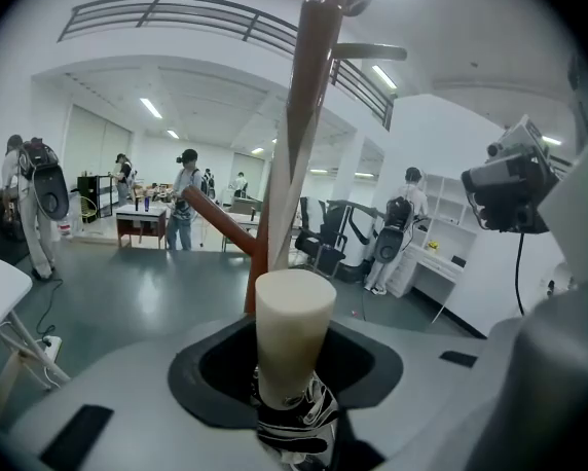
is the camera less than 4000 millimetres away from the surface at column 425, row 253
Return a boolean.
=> true
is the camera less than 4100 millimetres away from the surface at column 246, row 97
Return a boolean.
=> true
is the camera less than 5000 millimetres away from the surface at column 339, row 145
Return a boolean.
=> true
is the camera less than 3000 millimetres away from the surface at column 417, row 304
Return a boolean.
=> true
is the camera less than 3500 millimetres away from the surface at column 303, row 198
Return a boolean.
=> true
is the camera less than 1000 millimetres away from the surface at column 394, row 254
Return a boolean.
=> false
